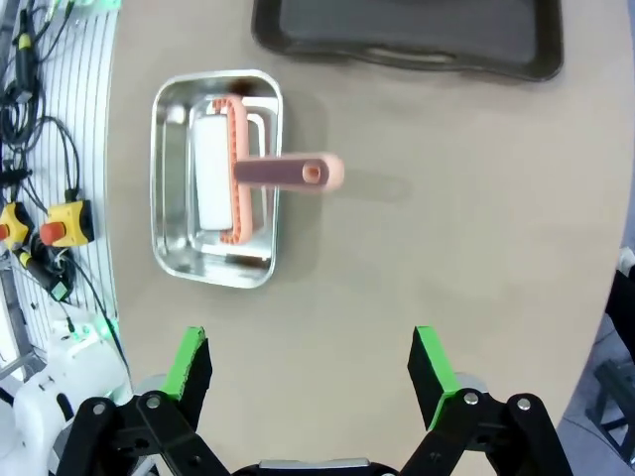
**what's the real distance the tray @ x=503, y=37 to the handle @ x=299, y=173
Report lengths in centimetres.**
It comes to 23.8 cm.

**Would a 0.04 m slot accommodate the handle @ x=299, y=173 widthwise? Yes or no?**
yes

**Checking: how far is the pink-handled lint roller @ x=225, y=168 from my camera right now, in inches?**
That's 12.0 in.

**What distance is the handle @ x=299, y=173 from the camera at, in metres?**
About 0.239 m from the camera.

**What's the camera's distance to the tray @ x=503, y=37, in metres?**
It's roughly 0.266 m from the lens.

